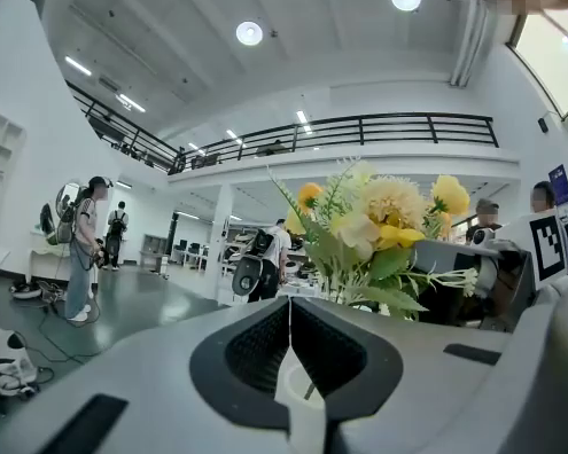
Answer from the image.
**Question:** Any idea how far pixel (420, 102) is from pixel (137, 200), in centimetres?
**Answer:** 778.4 cm

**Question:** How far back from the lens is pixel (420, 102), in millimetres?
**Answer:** 2425 mm

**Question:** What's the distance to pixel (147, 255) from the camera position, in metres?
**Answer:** 4.824 m

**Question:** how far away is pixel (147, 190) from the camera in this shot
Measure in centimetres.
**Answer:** 467.7 cm

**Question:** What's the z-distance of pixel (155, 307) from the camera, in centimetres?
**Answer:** 221.2 cm

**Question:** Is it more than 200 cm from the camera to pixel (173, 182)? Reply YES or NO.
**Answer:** YES

